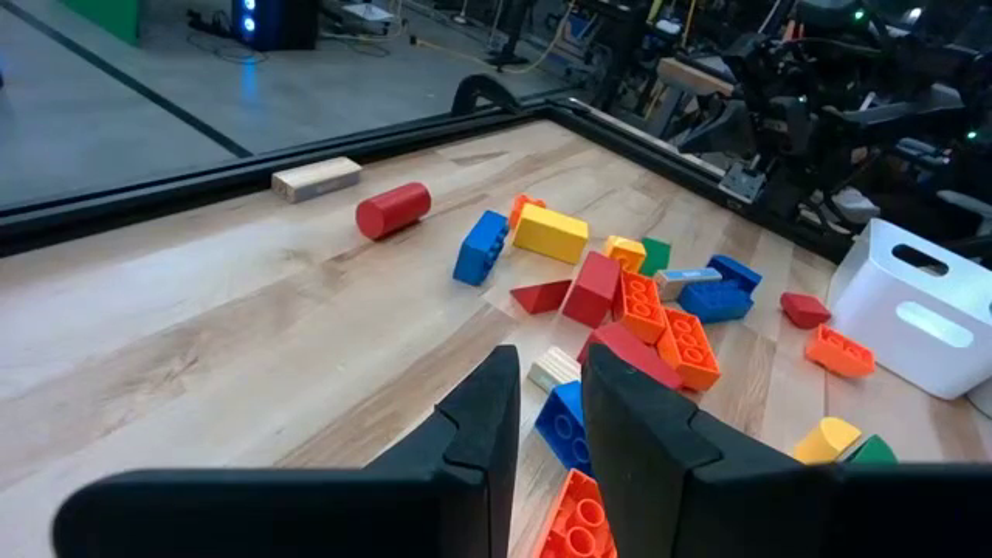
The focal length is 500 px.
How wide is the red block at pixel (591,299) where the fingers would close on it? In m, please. approximately 0.031 m
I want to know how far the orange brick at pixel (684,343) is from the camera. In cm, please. approximately 37.1 cm
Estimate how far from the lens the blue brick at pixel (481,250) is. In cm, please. approximately 36.4 cm
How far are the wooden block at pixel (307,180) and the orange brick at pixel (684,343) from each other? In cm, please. approximately 31.8 cm
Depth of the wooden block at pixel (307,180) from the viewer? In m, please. approximately 0.401 m
